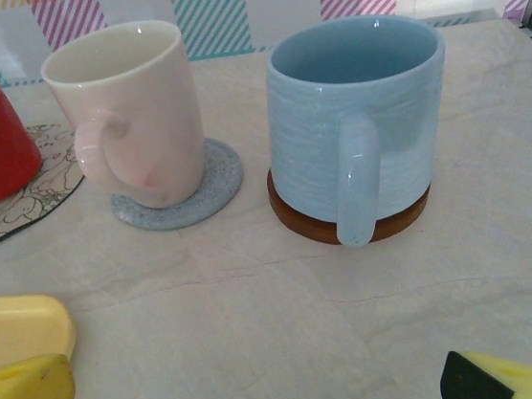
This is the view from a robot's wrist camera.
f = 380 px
To turn away from the cream cup, should the wrist camera pan left or right?
Right
If the cream cup swapped spots with whatever lies at the centre of the frame, would the centre item head right or left?
Left
Which vertical line of a 3x3 composition grid lies closer to the blue mug: left or right?
Right
Assuming x increases rightward, does the blue mug have a smaller x-coordinate than the image's centre pixel?
No
